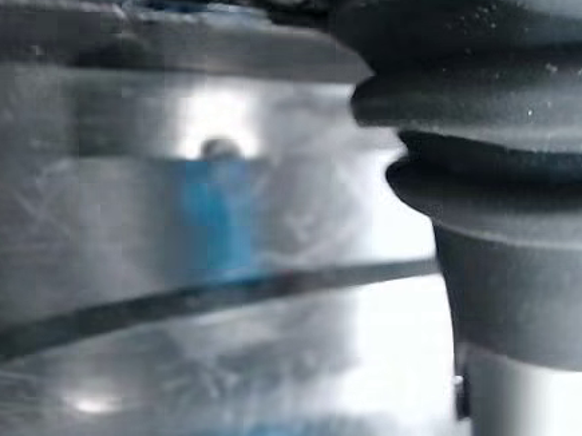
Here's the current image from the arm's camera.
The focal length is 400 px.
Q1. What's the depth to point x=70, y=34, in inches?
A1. 3.1 inches.

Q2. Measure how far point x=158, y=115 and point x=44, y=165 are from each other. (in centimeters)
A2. 2.8 centimeters.

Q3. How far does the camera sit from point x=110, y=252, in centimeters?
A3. 9.9 centimeters.

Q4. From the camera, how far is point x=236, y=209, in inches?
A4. 4.1 inches.

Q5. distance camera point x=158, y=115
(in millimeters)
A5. 94 millimeters.

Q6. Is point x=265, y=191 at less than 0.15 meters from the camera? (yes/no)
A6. Yes.

